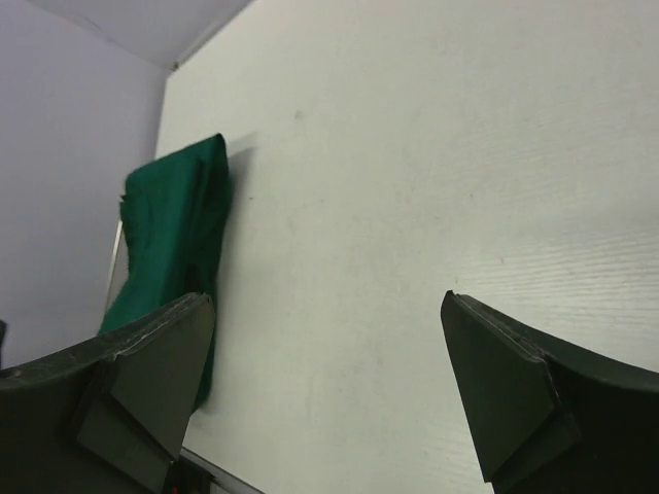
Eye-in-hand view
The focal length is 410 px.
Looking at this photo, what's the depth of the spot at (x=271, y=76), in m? 0.531 metres
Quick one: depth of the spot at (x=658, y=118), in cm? 22.9 centimetres
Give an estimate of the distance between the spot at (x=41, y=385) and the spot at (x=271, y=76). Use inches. 20.8 inches
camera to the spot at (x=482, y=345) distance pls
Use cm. 10.9 centimetres
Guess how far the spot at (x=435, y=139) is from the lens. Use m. 0.334 metres
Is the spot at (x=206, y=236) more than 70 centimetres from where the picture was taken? No
